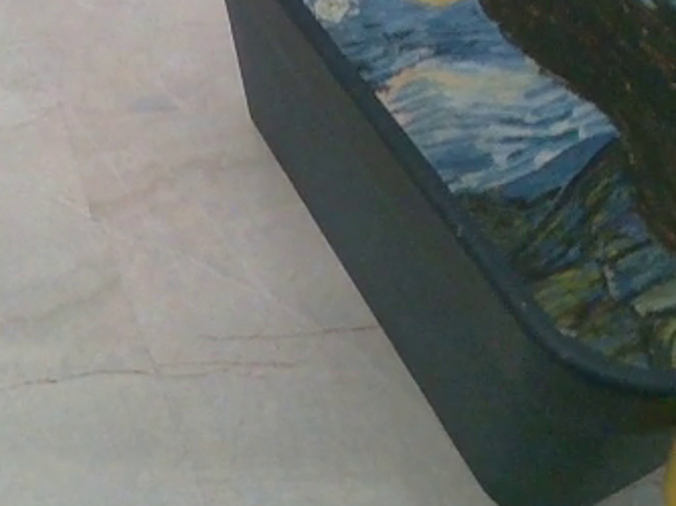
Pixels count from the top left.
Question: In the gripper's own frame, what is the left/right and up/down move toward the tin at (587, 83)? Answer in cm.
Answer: right 4.4 cm, then up 3.5 cm

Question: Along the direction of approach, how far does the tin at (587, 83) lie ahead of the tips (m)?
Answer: ~0.035 m

